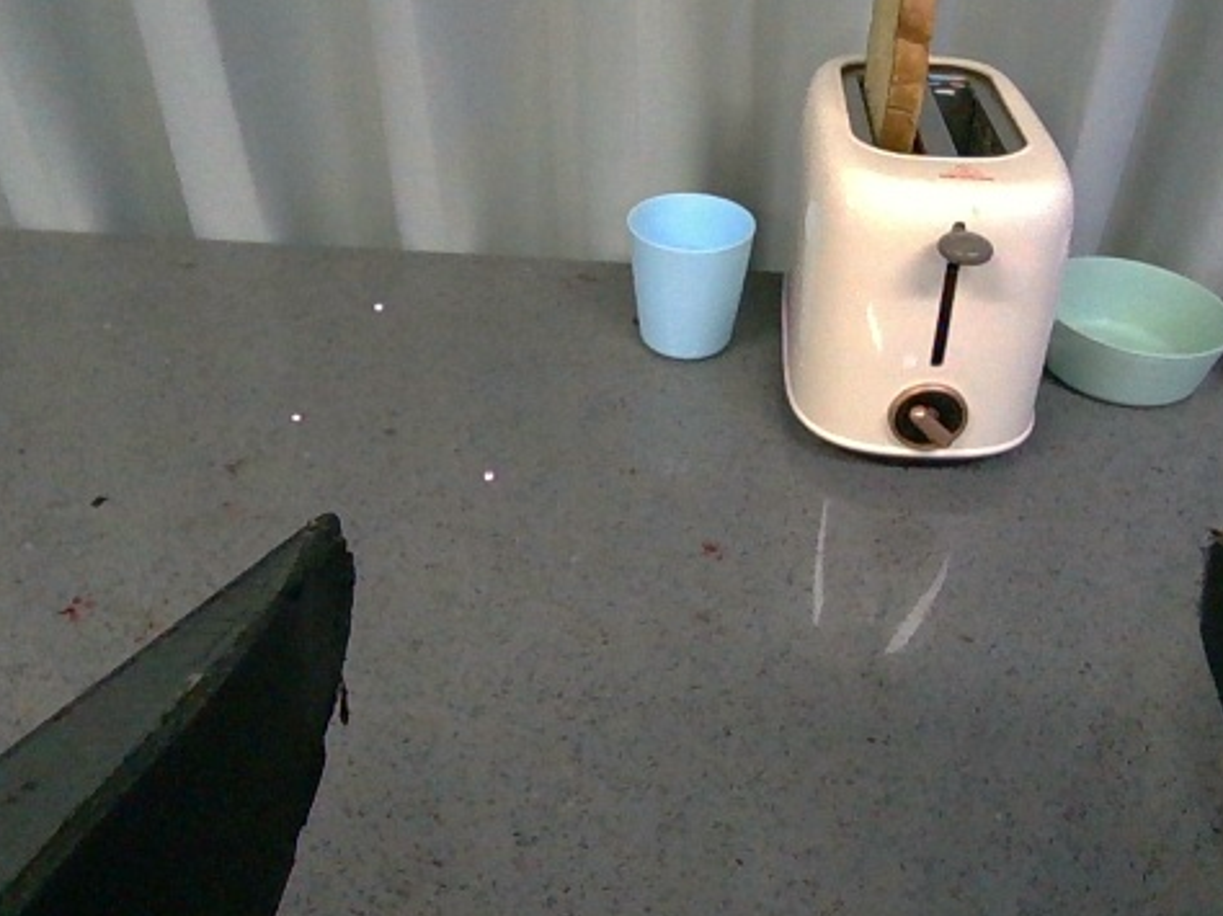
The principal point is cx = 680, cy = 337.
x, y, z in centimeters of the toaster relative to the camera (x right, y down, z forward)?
(11.6, -4.0, 48.1)
